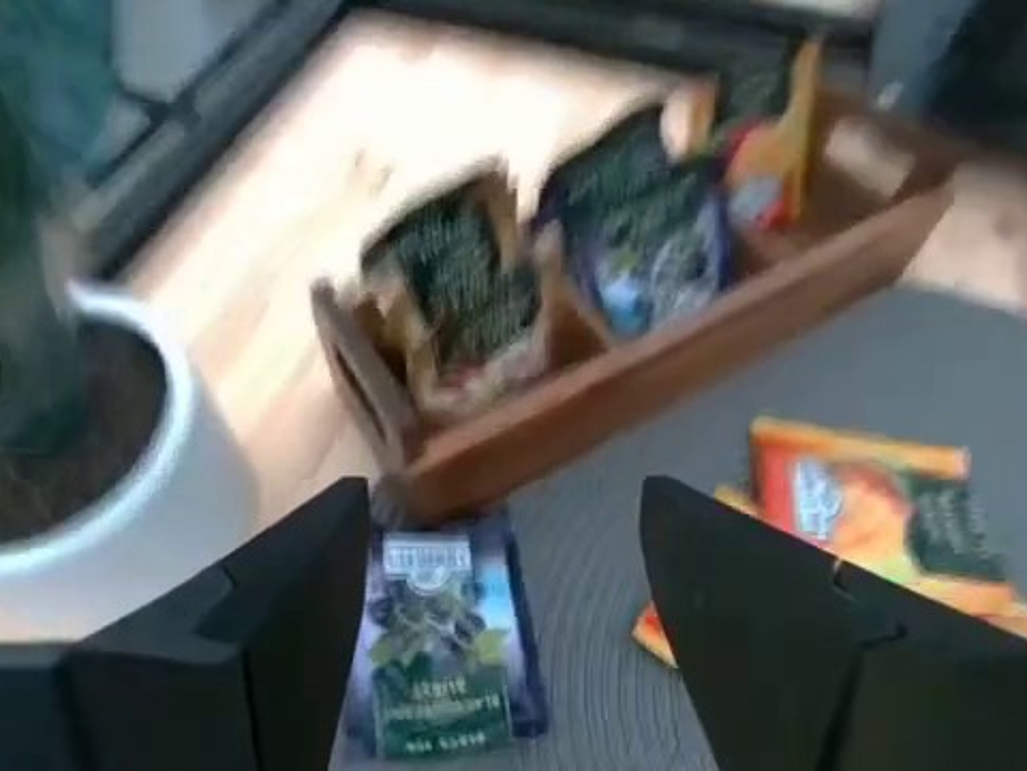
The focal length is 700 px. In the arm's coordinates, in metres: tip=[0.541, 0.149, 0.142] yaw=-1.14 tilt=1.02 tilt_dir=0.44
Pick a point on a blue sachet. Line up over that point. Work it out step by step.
Blue sachet: at (439, 639)
Where the gripper would land: (492, 717)
Error right in the image ≈ -0.016 m
Error up in the image ≈ 0.024 m
Image right, in the arm's axes = (cos(yaw), sin(yaw)) = (cos(-1.14), sin(-1.14)) = (0.418, -0.909)
Image up, in the arm's axes = (-sin(yaw), cos(yaw)) = (0.909, 0.418)
Move = error right * image right + error up * image up = -0.016 * (0.418, -0.909) + 0.024 * (0.909, 0.418) = (0.015, 0.025) m
Goal = tip + move = (0.541, 0.149) + (0.015, 0.025) = (0.556, 0.174) m
Distance to move = sqrt(0.015^2 + 0.025^2) = 0.029 m
Lined up to begin with (within 0.02 m)? 0.029 >= 0.02, so no
